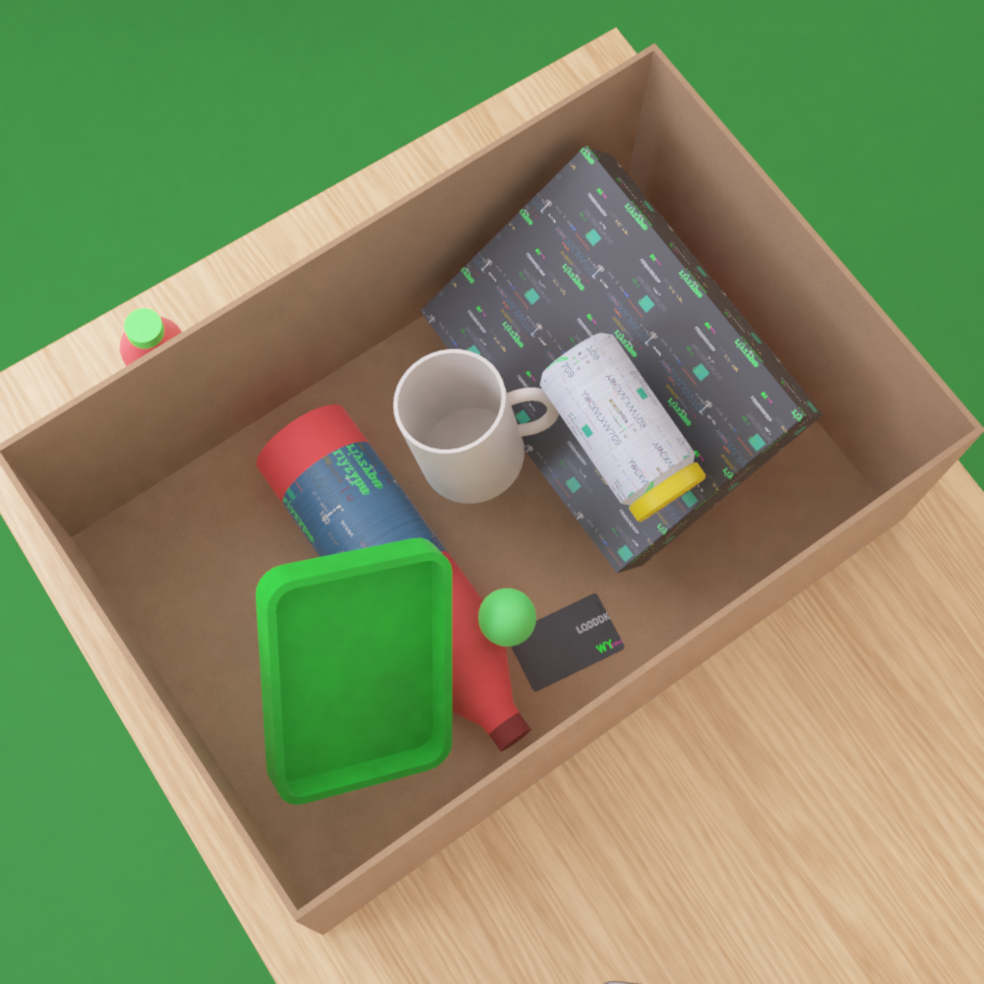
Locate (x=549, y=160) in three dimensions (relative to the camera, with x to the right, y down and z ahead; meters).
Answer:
(0.048, -0.274, 1.276)

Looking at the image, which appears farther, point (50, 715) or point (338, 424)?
point (50, 715)

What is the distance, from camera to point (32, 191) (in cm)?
246.3

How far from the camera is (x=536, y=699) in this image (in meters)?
1.28

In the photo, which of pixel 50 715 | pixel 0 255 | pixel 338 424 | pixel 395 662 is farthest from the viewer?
pixel 0 255

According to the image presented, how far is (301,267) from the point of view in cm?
115.9

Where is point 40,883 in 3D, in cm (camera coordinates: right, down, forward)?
(-62.2, 54.0, 212.8)

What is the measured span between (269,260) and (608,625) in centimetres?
45.3

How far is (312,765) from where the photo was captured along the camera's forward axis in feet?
3.88

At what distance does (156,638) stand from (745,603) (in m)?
0.50

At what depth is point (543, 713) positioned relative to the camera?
1.27 m

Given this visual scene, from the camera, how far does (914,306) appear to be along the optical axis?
2.43 m

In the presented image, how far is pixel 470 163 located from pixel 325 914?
570 millimetres

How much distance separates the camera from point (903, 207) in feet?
8.16

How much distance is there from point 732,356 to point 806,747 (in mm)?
334

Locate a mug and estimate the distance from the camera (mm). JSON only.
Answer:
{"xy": [460, 415], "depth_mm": 1280}

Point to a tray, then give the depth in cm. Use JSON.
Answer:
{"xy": [355, 668], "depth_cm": 116.4}

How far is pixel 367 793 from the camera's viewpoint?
4.101 feet

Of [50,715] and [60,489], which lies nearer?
[60,489]
